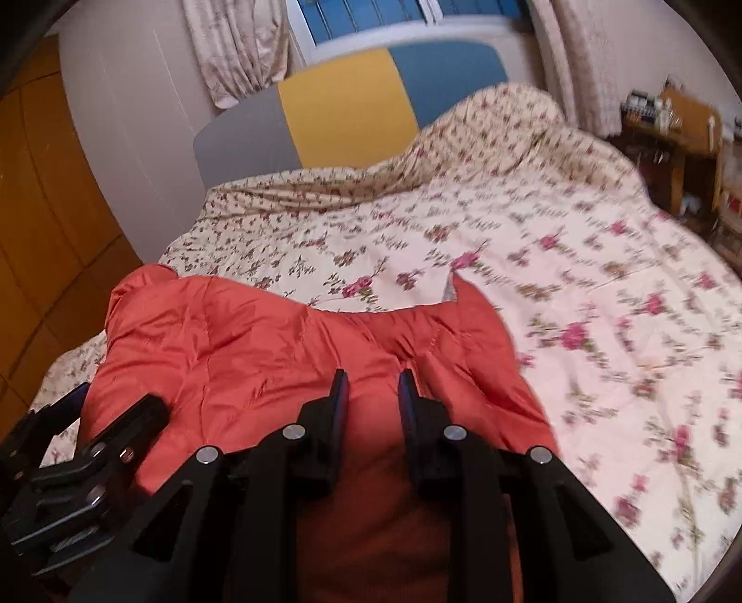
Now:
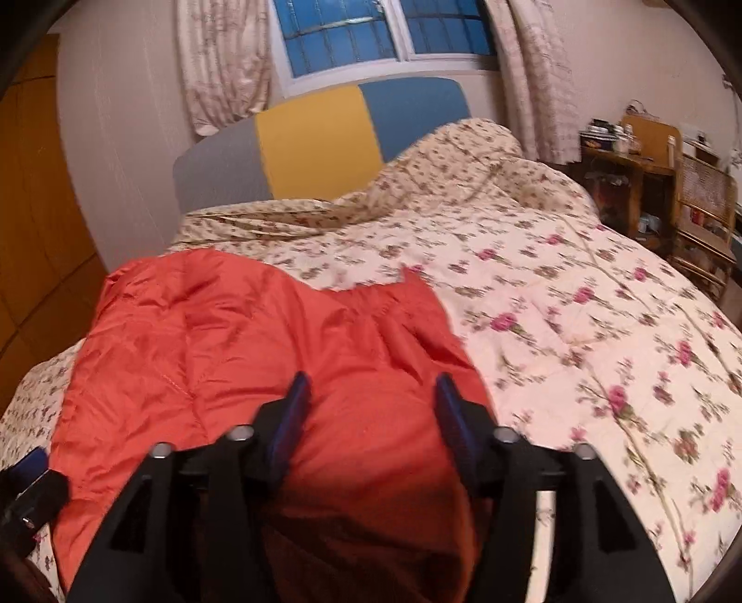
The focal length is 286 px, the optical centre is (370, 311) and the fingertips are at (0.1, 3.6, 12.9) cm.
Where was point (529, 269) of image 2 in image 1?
[596, 265]
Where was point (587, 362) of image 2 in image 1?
[659, 393]
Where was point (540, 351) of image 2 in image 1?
[612, 376]
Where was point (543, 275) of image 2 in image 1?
[612, 274]
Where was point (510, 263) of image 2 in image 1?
[574, 255]
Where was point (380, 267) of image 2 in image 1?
[426, 253]
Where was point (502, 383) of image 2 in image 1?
[571, 418]
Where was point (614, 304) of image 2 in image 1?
[684, 319]
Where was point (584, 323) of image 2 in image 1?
[656, 342]
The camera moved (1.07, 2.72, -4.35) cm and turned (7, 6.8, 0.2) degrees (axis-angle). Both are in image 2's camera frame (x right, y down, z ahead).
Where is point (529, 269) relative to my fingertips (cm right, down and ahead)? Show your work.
In image 1: (596, 265)
Lens distortion: too large to triangulate
Estimated depth ≈ 25.9 cm
Right of the camera ≈ 16.3 cm
Down from the camera ≈ -4.3 cm
From the fingertips = (right, down, depth) - fingertips = (16.3, -4.3, 25.9) - (0.1, 3.6, 12.9) = (16.2, -7.9, 13.0) cm
Between the fingers? no
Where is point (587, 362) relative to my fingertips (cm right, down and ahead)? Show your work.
In image 1: (659, 393)
Lens distortion: too large to triangulate
Estimated depth ≈ 15.9 cm
Right of the camera ≈ 15.6 cm
Down from the camera ≈ 3.6 cm
From the fingertips = (right, down, depth) - fingertips = (15.6, 3.6, 15.9) - (0.1, 3.6, 12.9) = (15.5, 0.0, 3.0) cm
Between the fingers? no
